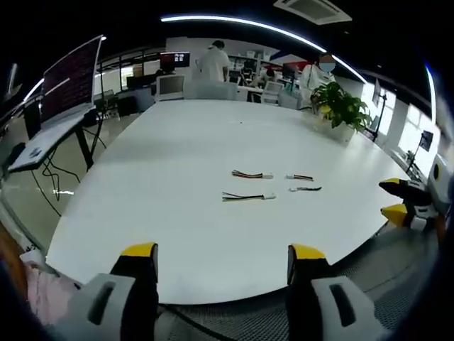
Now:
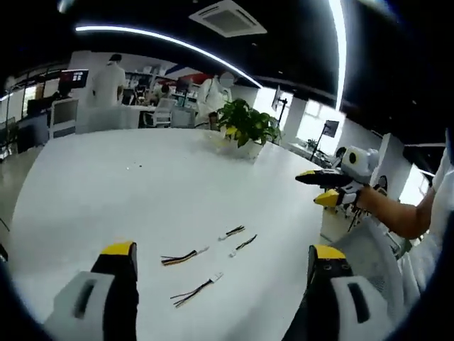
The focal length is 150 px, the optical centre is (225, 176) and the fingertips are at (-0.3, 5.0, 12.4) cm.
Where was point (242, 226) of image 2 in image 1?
[311, 177]
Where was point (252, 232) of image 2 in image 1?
[318, 184]
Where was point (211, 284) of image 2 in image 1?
[261, 199]
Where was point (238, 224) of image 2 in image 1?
[308, 175]
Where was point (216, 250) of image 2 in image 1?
[279, 182]
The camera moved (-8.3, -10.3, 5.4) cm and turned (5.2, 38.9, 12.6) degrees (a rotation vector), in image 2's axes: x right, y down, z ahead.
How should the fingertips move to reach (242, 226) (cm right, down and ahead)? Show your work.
Same point in image 1: (311, 177)
Lens distortion: too large to triangulate
Depth ≈ 34.7 cm
Right of the camera ≈ 4.2 cm
Down from the camera ≈ 12.2 cm
Offset = (right, down, depth) - fingertips = (4.2, 12.2, 34.7) - (-0.3, 5.0, 12.4) = (4.5, 7.2, 22.3) cm
Between the fingers? no
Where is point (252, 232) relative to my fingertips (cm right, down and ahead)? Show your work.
Same point in image 1: (318, 184)
Lens distortion: too large to triangulate
Depth ≈ 34.0 cm
Right of the camera ≈ 6.6 cm
Down from the camera ≈ 13.5 cm
Offset = (right, down, depth) - fingertips = (6.6, 13.5, 34.0) - (-0.3, 5.0, 12.4) = (6.9, 8.5, 21.6) cm
Between the fingers? no
